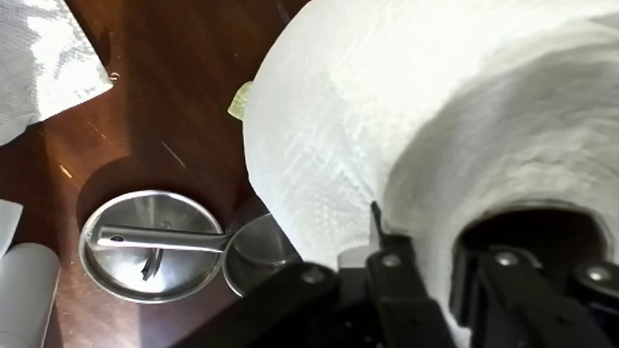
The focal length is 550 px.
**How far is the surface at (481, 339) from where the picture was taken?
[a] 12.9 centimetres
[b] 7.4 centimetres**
[a] 12.9 centimetres

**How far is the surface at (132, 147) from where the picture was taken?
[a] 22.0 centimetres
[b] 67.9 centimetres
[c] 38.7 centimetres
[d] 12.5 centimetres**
[b] 67.9 centimetres

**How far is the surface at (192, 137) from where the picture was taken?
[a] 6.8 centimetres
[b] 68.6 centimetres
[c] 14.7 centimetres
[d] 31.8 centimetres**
[b] 68.6 centimetres

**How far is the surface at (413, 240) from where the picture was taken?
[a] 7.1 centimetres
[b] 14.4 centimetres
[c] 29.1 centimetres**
[b] 14.4 centimetres

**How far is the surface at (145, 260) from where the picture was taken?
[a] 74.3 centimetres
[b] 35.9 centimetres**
[a] 74.3 centimetres

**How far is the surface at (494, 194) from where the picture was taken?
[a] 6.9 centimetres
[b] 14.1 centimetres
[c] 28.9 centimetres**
[b] 14.1 centimetres

